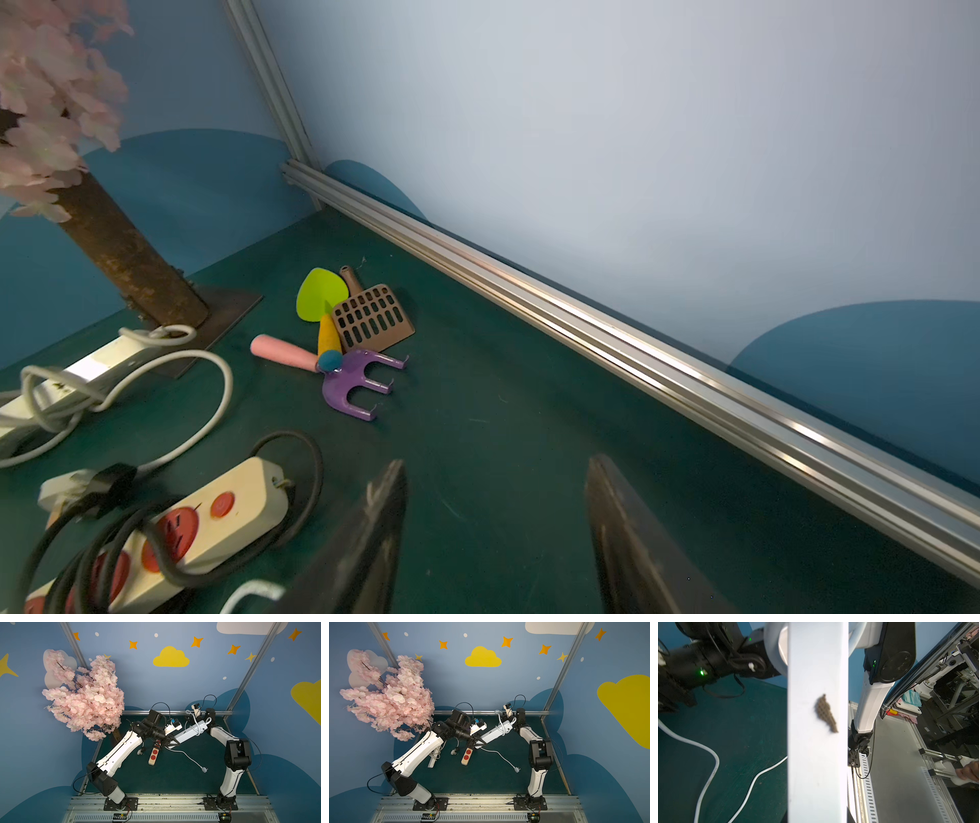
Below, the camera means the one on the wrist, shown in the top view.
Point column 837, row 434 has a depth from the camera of 9in.
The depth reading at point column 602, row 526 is 3in.
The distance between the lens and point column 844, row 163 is 7in.
